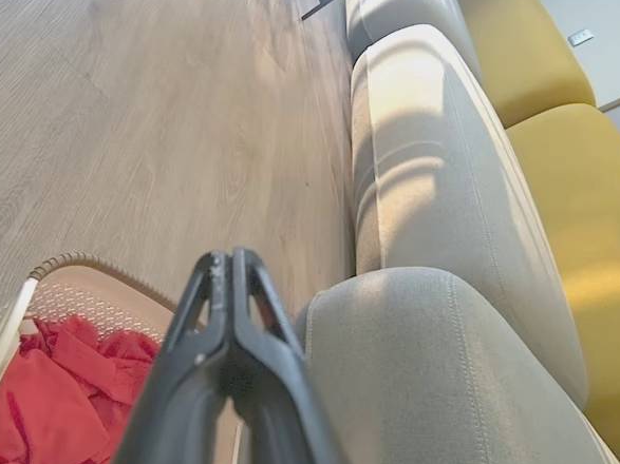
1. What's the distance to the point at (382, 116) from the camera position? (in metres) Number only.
1.45
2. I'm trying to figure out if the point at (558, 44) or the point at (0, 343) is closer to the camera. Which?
point at (0, 343)
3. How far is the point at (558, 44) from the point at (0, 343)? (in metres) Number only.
2.38
